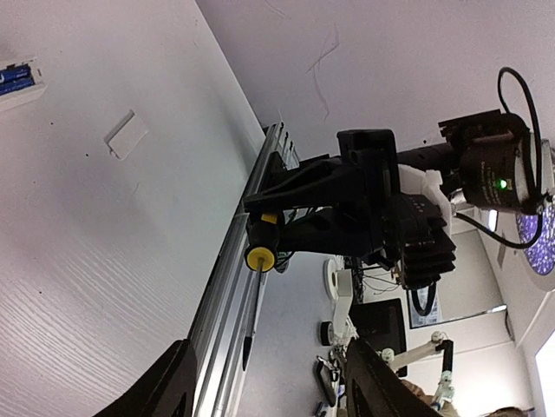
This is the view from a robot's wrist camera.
Query: quick check: the spot at [146, 157] or the spot at [80, 365] closer to cam? Format: JSON
Result: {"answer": "spot at [80, 365]"}
Query: Given the spot at [522, 236] and the spot at [57, 62], return the one closer to the camera. Format: JSON
Result: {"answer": "spot at [57, 62]"}
Query: In the actual world, the spot at [57, 62] is how far from the spot at [362, 22], in cm? Format: JSON
Result: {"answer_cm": 53.3}
